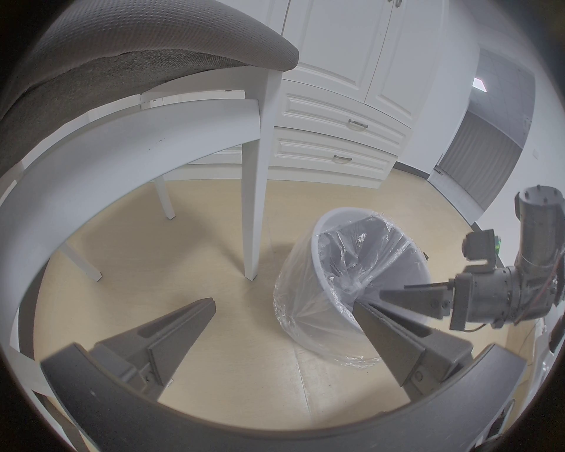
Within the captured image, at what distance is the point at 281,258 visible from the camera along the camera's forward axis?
0.458 meters

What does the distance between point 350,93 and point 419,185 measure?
5.166 ft

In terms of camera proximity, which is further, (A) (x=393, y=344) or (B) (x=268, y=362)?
(B) (x=268, y=362)

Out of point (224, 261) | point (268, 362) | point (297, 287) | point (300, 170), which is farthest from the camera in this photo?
point (300, 170)

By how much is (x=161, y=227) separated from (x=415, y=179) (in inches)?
94.50

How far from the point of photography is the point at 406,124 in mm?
574

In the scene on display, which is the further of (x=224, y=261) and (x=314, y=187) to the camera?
(x=314, y=187)

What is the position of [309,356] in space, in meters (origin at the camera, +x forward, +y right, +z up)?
(0.281, 0.063, -0.301)

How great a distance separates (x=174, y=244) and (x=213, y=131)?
1.481 ft

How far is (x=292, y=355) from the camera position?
28.0 cm

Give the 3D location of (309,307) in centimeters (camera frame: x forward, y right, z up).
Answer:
(17.7, 3.5, -10.3)

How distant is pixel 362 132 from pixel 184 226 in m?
0.851

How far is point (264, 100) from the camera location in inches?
4.56

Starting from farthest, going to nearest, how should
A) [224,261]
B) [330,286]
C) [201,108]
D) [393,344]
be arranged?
[224,261]
[330,286]
[201,108]
[393,344]

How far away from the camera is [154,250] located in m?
0.386

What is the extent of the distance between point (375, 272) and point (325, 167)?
0.625 meters

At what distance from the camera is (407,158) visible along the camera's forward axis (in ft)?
4.427

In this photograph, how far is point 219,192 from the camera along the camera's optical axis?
62.1 centimetres

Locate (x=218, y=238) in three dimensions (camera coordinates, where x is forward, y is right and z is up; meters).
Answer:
(0.467, -0.202, -0.037)

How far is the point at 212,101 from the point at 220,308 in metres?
0.391

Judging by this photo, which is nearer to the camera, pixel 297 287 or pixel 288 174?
pixel 297 287

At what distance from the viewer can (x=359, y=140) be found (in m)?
0.630

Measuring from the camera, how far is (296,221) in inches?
22.73
